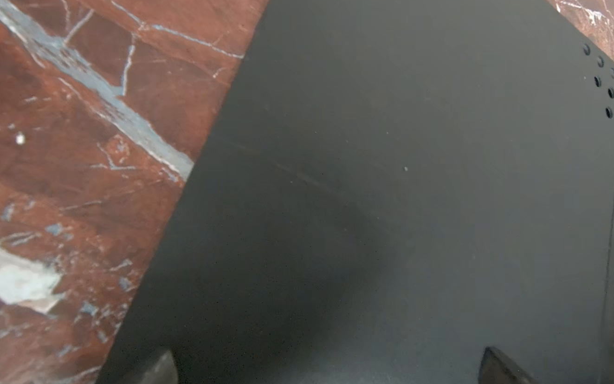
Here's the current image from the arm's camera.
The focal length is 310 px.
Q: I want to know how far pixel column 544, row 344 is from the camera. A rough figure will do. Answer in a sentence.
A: From the lens, pixel column 544, row 344 is about 15 cm away.
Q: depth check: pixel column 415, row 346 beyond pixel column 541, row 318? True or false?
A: false
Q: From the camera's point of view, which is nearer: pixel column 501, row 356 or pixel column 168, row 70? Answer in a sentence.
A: Comparing pixel column 501, row 356 and pixel column 168, row 70, the smaller distance from the camera belongs to pixel column 501, row 356.
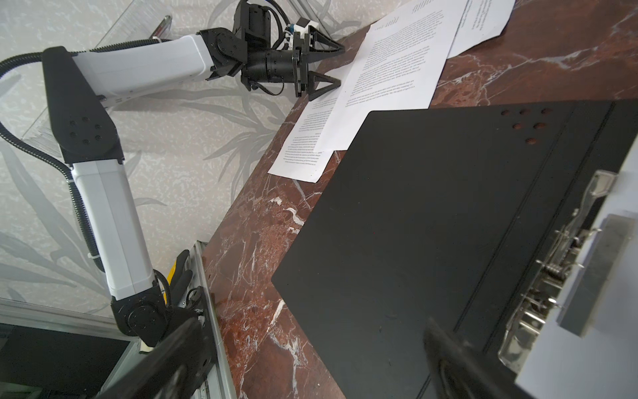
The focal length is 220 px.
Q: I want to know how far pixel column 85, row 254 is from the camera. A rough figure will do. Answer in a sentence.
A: From the lens, pixel column 85, row 254 is about 57 cm away.
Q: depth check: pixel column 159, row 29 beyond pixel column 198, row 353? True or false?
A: true
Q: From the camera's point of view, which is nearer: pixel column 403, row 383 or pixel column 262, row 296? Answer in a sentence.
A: Comparing pixel column 403, row 383 and pixel column 262, row 296, the smaller distance from the camera belongs to pixel column 403, row 383.
